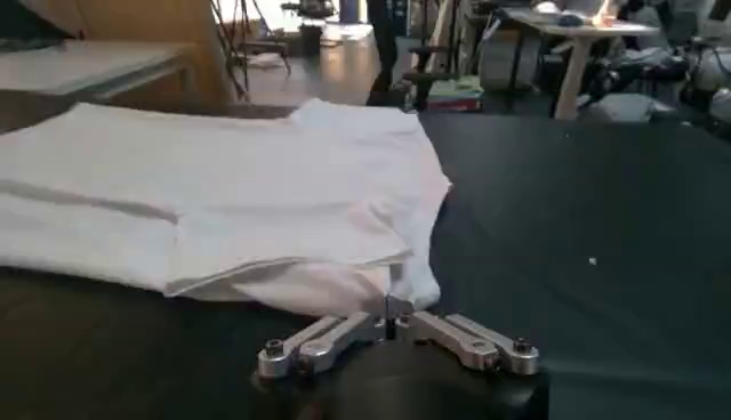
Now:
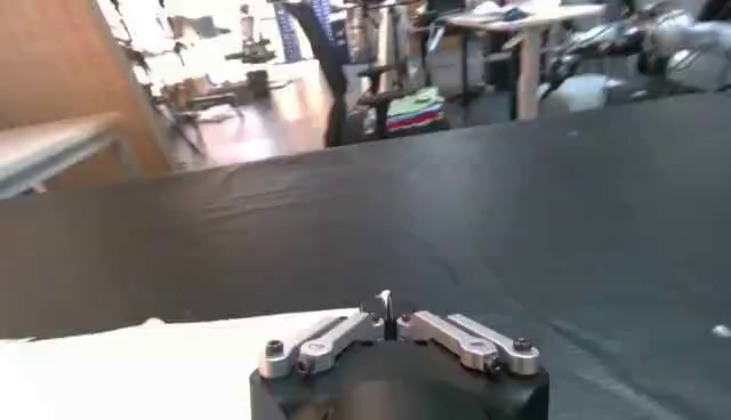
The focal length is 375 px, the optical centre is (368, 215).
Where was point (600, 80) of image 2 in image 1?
[644, 102]
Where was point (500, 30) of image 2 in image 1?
[552, 33]
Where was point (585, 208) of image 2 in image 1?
[549, 185]
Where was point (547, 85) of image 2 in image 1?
[588, 96]
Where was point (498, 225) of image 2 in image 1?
[483, 184]
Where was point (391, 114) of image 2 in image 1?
[432, 94]
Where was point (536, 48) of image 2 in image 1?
[583, 58]
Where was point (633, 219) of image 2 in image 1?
[577, 198]
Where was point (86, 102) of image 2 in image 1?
[162, 28]
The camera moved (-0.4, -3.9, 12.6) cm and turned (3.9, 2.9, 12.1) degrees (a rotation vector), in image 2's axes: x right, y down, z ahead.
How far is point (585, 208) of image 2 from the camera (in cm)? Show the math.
In image 1: (549, 185)
Lens distortion: small
With the camera's turn undone = (549, 185) rotated by (-3.9, -2.9, -12.1) degrees = (518, 177)
Parallax in x = 518 - 585 = -67 px
Pixels from centre = 518 - 368 = 150 px
Depth = (focal length * move right - pixels from centre * move ahead) / parallax = (375 * (-0.4) - 150 * 12.6) / (-67) = (-150 - 1890) / (-67) = -2040 / (-67) = 30.4 cm
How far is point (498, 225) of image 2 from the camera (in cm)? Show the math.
In image 1: (483, 184)
Lens distortion: small
With the camera's turn undone = (483, 184) rotated by (-3.9, -2.9, -12.1) degrees = (456, 189)
Parallax in x = 456 - 498 = -42 px
Pixels from centre = 456 - 368 = 88 px
Depth = (focal length * move right - pixels from centre * move ahead) / parallax = (375 * (-0.4) - 88 * 12.6) / (-42) = (-150 - 1108.8) / (-42) = -1258.8 / (-42) = 30.0 cm
